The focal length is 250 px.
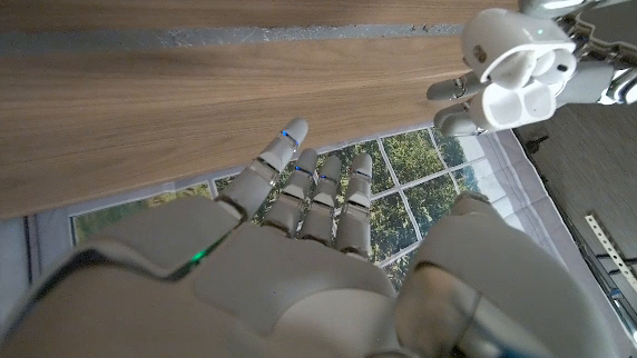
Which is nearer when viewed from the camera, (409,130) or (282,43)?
(282,43)

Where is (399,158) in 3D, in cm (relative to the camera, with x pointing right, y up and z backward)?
(20.9, 4.9, -62.5)

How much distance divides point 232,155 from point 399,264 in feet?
1.292

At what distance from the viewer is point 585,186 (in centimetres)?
146.1

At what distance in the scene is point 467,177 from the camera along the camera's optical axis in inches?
27.22

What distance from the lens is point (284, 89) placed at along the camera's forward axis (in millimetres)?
371

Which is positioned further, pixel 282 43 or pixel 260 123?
pixel 260 123

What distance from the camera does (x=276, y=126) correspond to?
0.436m

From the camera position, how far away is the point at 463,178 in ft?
2.248

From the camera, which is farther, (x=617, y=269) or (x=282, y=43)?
(x=617, y=269)

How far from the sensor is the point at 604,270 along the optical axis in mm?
1440

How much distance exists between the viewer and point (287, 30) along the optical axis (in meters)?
0.294

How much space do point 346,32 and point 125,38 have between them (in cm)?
23.8

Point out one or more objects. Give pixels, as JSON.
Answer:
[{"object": "case", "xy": [521, 76]}]

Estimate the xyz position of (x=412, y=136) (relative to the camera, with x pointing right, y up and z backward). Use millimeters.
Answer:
(261, 109, -670)

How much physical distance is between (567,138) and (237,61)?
2.081 meters

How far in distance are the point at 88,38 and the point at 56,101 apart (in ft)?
0.266

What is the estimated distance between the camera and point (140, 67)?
26.6 cm
